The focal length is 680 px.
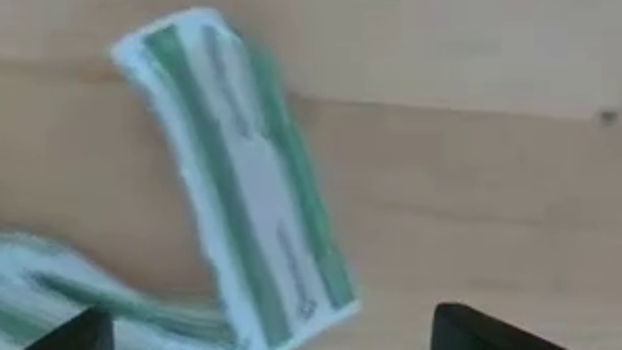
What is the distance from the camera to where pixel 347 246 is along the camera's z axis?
171 millimetres

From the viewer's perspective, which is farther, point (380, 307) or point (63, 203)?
point (380, 307)

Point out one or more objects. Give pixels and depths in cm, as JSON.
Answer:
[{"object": "loose strip packets", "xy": [232, 184], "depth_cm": 15.4}]

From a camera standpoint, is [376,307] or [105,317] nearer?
[105,317]

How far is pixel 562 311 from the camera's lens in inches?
7.46

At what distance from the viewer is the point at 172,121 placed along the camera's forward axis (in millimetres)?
144

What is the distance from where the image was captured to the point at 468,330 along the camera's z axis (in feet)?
0.316

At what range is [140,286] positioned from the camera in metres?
0.164

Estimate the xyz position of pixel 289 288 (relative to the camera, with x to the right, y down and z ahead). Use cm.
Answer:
(-0.6, 2.8, 16.7)

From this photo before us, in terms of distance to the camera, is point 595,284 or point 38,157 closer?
point 38,157

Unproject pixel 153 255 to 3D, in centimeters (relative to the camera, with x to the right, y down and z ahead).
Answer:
(-3.9, 2.0, 16.1)

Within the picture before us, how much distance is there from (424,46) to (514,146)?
0.034 meters

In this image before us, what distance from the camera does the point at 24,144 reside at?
14.6 cm

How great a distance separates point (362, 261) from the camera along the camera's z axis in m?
0.173

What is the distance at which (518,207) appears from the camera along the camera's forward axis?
0.175m

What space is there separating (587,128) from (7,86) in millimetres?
134
